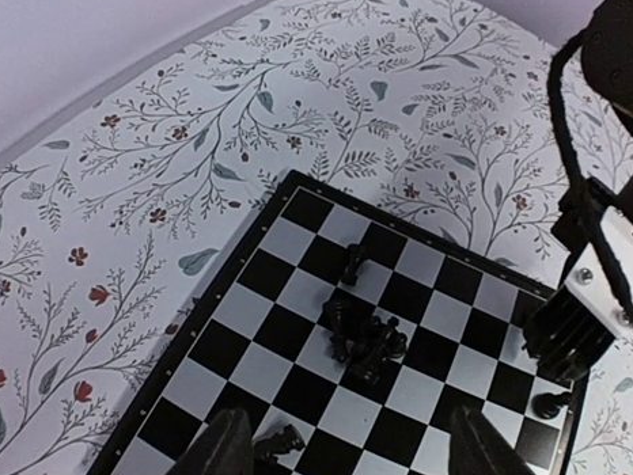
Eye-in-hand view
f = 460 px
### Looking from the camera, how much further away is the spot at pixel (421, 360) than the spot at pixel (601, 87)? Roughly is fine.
It's 0.14 metres deeper.

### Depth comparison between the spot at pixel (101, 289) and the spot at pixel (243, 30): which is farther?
Looks like the spot at pixel (243, 30).

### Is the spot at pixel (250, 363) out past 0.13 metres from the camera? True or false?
true

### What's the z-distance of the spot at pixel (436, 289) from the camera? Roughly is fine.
Around 0.33 metres.

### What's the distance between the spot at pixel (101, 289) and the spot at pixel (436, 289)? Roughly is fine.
I'd say 0.25 metres.

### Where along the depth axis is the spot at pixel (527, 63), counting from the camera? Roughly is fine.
Roughly 0.51 metres from the viewpoint.

